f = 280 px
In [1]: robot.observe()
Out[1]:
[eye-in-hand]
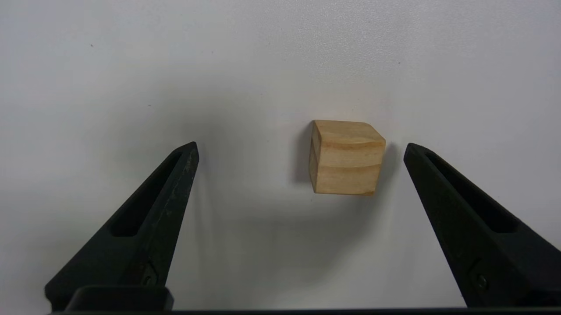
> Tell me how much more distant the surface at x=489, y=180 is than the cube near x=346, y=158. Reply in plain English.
Relative to the camera, the surface at x=489, y=180 is deeper than the cube near x=346, y=158 by 3.3 cm.
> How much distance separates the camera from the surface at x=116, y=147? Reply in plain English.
The scene depth at the surface at x=116, y=147 is 13.1 cm.
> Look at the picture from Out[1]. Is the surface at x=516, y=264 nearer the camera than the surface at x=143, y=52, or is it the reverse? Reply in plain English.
Depth-wise, of the surface at x=516, y=264 and the surface at x=143, y=52, the nearer is the surface at x=516, y=264.
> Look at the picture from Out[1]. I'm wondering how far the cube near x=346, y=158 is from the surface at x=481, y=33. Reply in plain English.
The actual distance between the surface at x=481, y=33 and the cube near x=346, y=158 is close to 7.6 cm.
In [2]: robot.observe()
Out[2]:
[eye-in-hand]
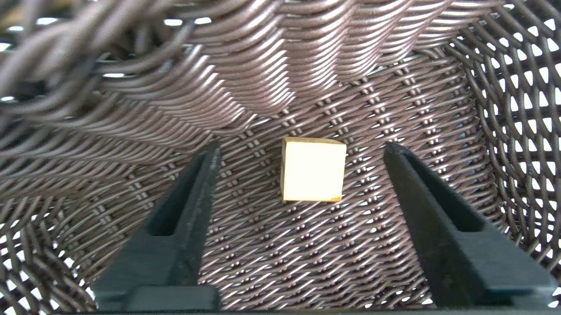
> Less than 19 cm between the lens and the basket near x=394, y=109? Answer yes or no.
yes
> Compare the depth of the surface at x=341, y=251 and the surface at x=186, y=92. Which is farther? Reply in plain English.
Of the surface at x=341, y=251 and the surface at x=186, y=92, the camera is farther from the surface at x=341, y=251.
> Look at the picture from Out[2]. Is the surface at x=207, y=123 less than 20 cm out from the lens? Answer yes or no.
yes
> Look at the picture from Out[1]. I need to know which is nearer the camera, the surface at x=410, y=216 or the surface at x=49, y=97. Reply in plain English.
Looking at the surface at x=410, y=216 and the surface at x=49, y=97, what sits nearer the lens is the surface at x=49, y=97.
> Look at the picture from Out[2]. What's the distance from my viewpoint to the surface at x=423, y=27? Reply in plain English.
The surface at x=423, y=27 sits 11.6 cm from the camera.
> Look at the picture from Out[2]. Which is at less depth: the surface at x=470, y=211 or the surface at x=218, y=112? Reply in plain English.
Of the surface at x=470, y=211 and the surface at x=218, y=112, the lower depth value goes to the surface at x=470, y=211.
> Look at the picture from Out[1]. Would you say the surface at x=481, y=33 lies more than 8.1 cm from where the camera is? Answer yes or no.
yes
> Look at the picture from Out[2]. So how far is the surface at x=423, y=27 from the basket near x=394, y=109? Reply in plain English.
The 3D distance between the surface at x=423, y=27 and the basket near x=394, y=109 comes to 4.2 cm.
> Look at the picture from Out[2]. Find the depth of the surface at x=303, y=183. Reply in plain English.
The surface at x=303, y=183 sits 12.3 cm from the camera.
